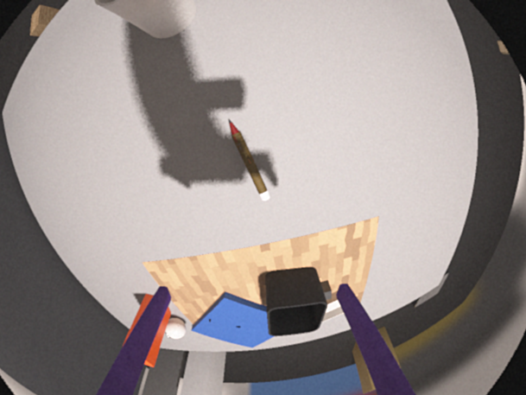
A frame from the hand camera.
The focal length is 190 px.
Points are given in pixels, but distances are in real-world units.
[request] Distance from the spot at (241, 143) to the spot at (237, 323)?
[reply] 0.384 m
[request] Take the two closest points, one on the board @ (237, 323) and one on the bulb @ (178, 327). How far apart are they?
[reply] 0.017 m
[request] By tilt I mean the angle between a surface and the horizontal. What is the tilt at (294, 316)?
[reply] 90 degrees
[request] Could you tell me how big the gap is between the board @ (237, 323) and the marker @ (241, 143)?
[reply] 0.211 m
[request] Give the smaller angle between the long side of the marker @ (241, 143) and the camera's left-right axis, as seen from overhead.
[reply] 67 degrees
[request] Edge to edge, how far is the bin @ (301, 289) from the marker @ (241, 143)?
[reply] 0.138 m
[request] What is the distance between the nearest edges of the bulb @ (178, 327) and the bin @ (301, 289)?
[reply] 0.231 m
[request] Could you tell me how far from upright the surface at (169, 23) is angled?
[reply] 0 degrees
